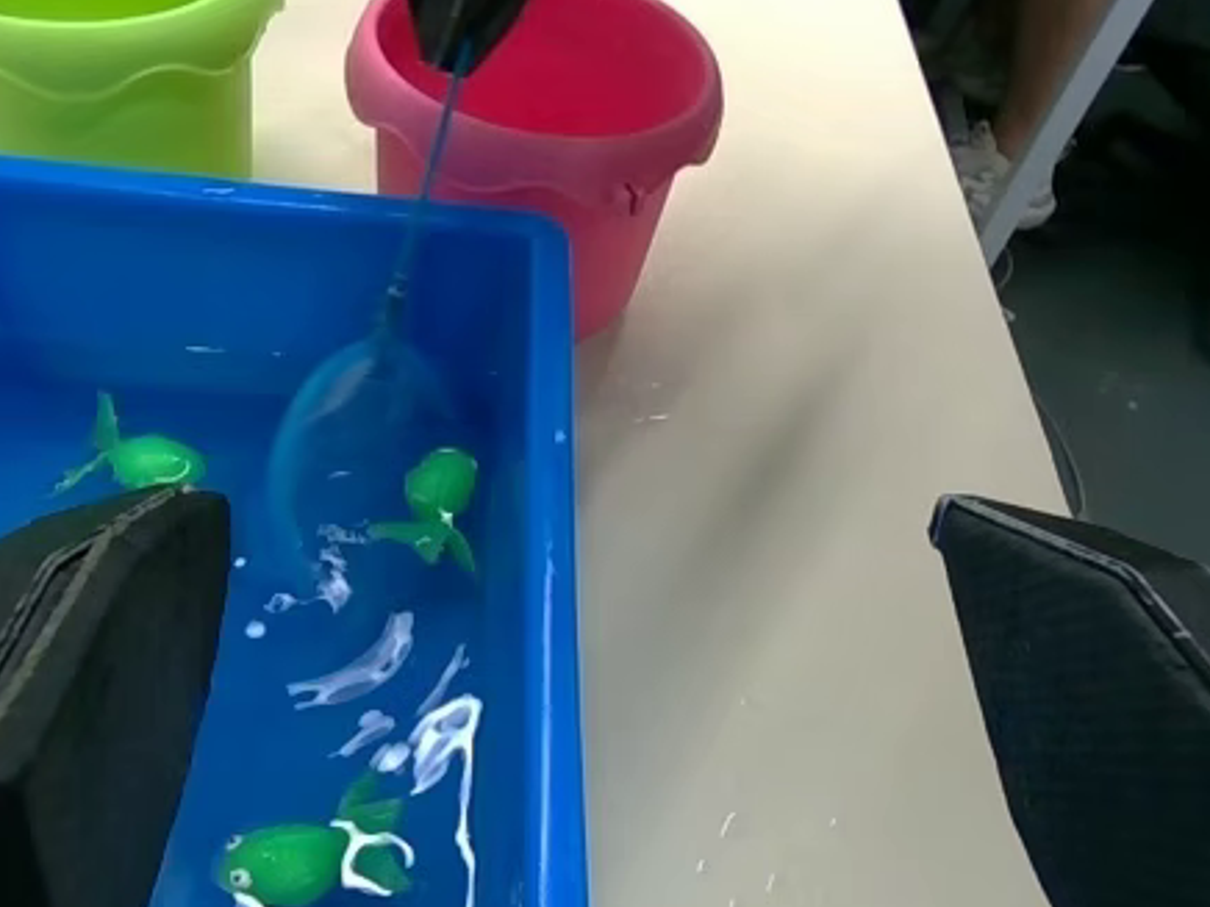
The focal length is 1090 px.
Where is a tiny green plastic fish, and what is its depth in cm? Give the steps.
Position in the image: (437, 489)
Edge pixels: (419, 555), (468, 452)
Size in the image = √((468 − 419)² + (555 − 452)²) = 114 px
Actual size ≈ 3.1 cm
Distance from the camera = focal length × actual size / size in the image = 1090 × 3.1 / 114 = 29.6 cm
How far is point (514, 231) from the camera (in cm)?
28.0
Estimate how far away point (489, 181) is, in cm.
29.5
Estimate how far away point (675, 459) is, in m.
0.351
